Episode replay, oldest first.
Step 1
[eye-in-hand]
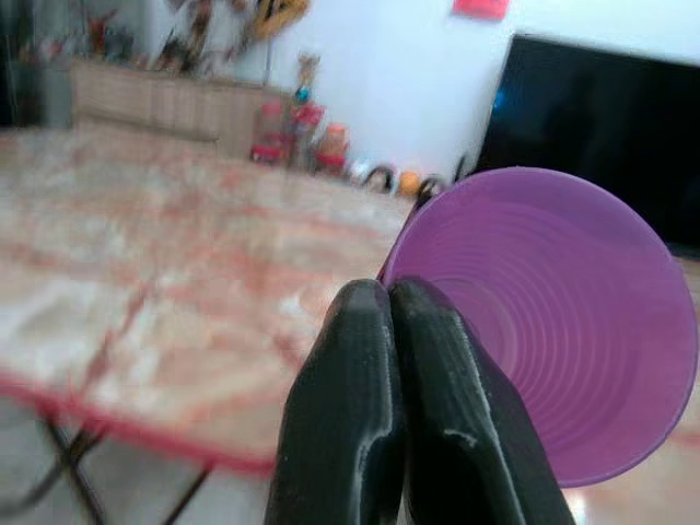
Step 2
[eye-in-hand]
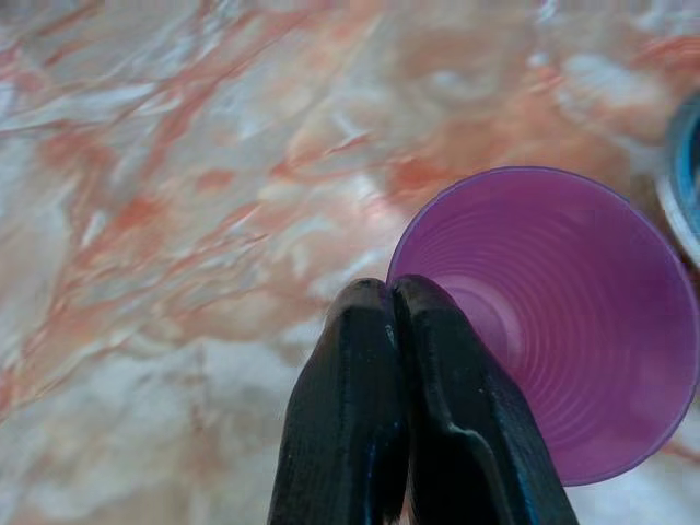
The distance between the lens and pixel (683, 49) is 25.7 centimetres.
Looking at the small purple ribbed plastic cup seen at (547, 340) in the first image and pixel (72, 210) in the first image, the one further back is pixel (72, 210) in the first image.
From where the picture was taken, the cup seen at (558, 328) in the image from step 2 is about 15.2 centimetres away.
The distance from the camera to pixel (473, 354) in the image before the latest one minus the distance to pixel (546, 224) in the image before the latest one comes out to -6.6 centimetres.
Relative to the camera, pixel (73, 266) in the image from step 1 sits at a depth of 42.7 centimetres.
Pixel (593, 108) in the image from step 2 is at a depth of 24.7 centimetres.
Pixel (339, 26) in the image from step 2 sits 35.0 centimetres from the camera.
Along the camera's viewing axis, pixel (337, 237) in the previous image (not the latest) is 65.9 centimetres out.
